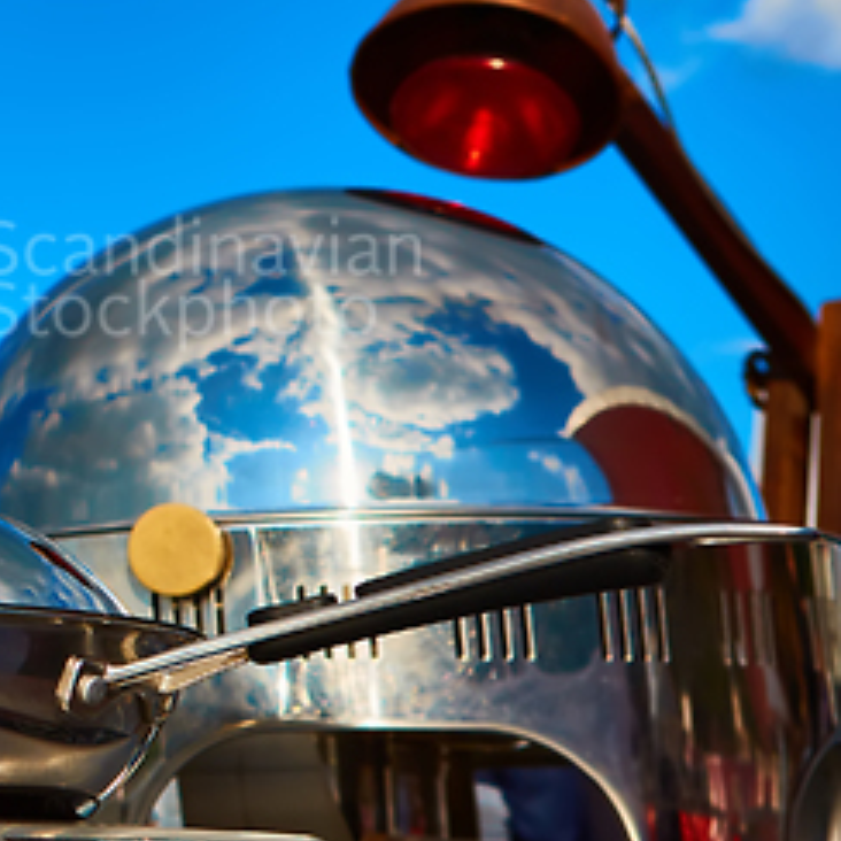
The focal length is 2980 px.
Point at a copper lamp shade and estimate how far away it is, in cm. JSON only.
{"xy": [498, 53], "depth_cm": 186.4}
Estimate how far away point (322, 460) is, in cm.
156.6
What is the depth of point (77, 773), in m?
1.106
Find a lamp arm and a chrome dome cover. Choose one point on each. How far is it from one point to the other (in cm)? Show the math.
Lamp arm: pixel (718, 239), depth ~ 196.9 cm
Chrome dome cover: pixel (336, 377), depth ~ 159.5 cm
Gap across the image ~ 30.6 cm
Depth gap = 196.9 - 159.5 = 37.4 cm
Distance = sqrt(gap across the image**2 + depth gap**2) = sqrt(30.6**2 + 37.4**2) = 48.3 cm
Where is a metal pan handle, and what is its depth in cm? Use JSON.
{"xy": [425, 604], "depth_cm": 108.2}
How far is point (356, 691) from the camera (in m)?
1.489
